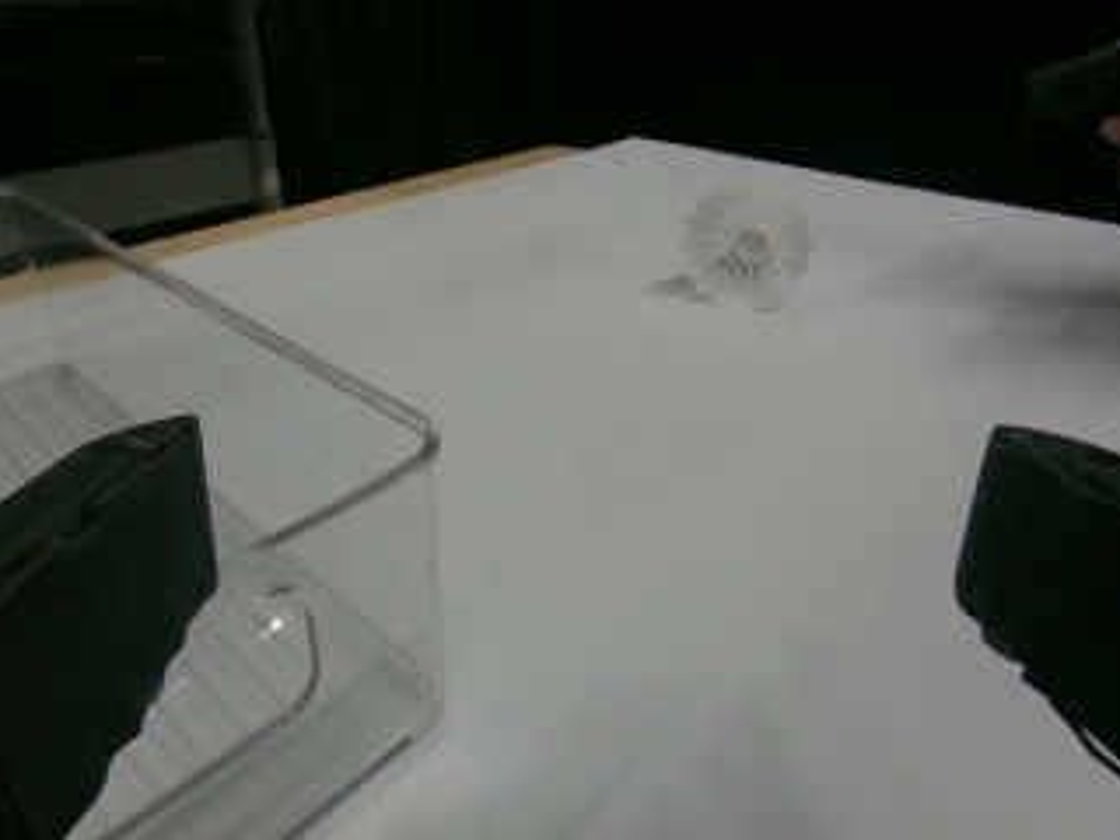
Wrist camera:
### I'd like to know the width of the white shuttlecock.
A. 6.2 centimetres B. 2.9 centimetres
A

